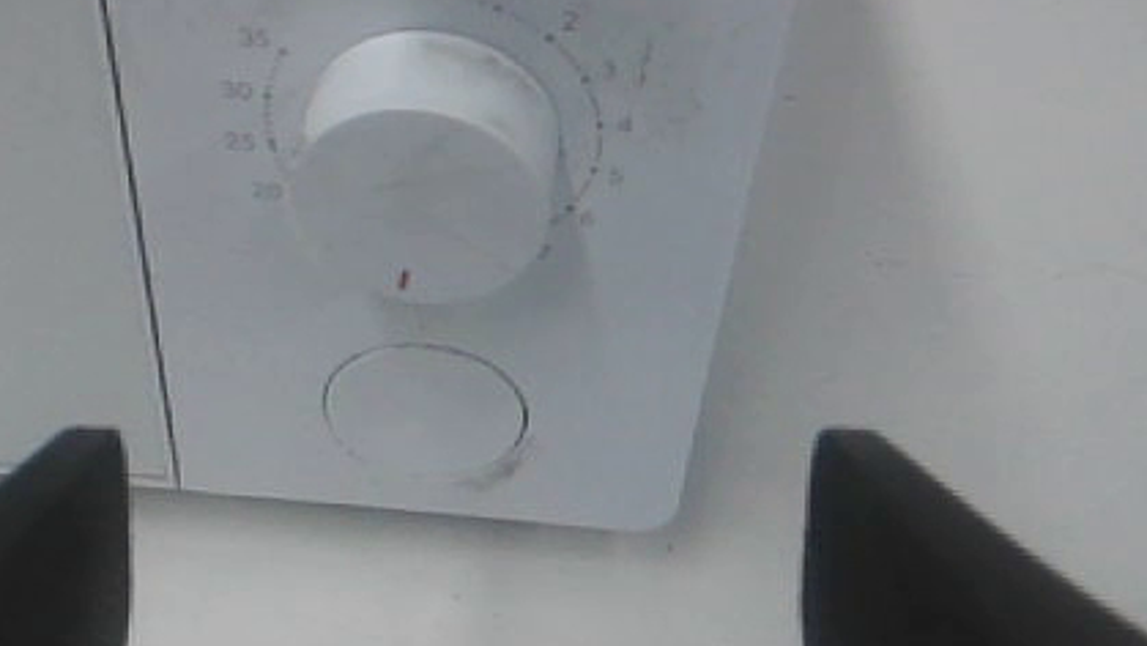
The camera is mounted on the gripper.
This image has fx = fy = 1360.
Question: Of the timer knob at (422,157) and the round button at (422,411), which sits deeper in the scene?
Answer: the round button

Question: Give your best guess for how wide the timer knob at (422,157) is. Answer in millimeters.
Answer: approximately 34 millimetres

